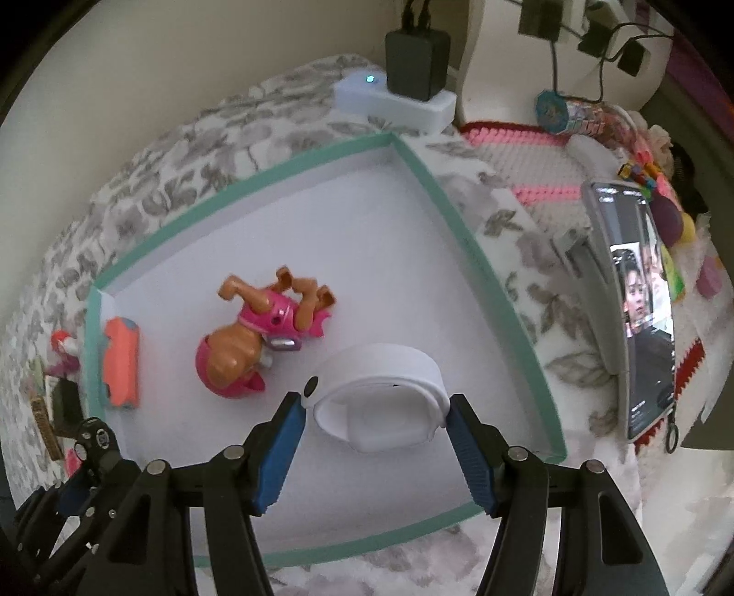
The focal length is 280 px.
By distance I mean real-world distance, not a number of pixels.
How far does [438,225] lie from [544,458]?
5.97 inches

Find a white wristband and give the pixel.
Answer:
(381, 404)

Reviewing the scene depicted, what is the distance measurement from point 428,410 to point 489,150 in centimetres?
23.9

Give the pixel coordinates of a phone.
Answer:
(642,312)

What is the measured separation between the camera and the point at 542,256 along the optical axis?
0.167 meters

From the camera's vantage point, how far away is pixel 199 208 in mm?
167

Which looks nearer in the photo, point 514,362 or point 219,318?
point 514,362

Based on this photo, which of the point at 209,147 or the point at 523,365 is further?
the point at 209,147

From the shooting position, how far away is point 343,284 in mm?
167

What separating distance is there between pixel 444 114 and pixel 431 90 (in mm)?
27

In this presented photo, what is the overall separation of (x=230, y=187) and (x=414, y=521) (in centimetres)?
24.1

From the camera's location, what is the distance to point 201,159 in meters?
0.226

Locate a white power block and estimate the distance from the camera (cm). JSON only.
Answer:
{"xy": [395, 101], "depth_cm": 19.3}

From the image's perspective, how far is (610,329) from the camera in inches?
5.68

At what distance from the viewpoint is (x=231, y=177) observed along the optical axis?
0.686 feet

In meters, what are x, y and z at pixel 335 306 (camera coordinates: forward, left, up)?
(0.163, 0.021, 0.010)

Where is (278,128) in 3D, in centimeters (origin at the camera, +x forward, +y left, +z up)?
(22.4, 9.4, 19.7)

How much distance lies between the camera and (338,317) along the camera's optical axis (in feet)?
0.529

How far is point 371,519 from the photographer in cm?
12.8

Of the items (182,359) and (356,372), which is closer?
(356,372)
